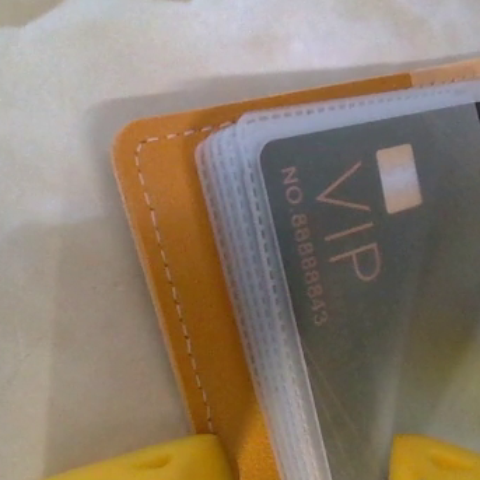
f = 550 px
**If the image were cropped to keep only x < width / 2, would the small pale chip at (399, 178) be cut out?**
yes

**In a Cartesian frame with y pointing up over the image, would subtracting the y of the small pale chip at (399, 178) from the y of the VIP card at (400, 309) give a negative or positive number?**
negative

